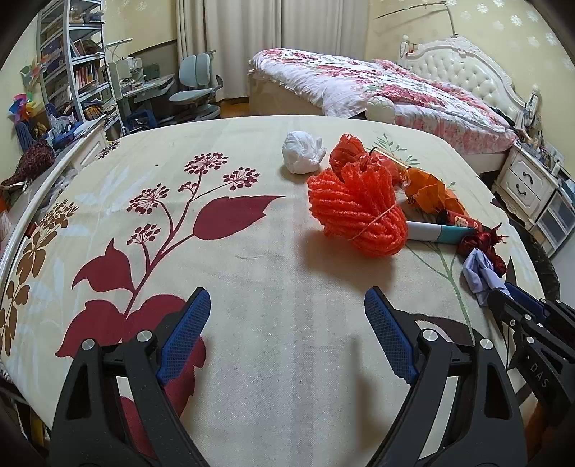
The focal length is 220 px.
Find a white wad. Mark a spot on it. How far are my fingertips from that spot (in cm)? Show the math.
Where the fingertips would meet: pixel (287, 289), depth: about 13.1 cm
White wad: pixel (300, 152), depth: about 21.0 cm
Ahead = object depth - fingertip depth = 21.0 - 13.1 = 7.9 cm
Right of the fingertips: about 1.2 cm
Down from the fingertips: about -11.3 cm
Total distance = sqrt(ahead^2 + right^2 + down^2) = sqrt(7.9^2 + 1.2^2 + (-11.3)^2) = 13.8 cm
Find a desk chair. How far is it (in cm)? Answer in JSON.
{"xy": [194, 89], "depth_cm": 186.3}
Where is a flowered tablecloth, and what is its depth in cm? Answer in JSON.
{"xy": [251, 258], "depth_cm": 16.1}
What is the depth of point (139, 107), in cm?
162.4
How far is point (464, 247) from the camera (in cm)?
15.3
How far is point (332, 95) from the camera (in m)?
0.600
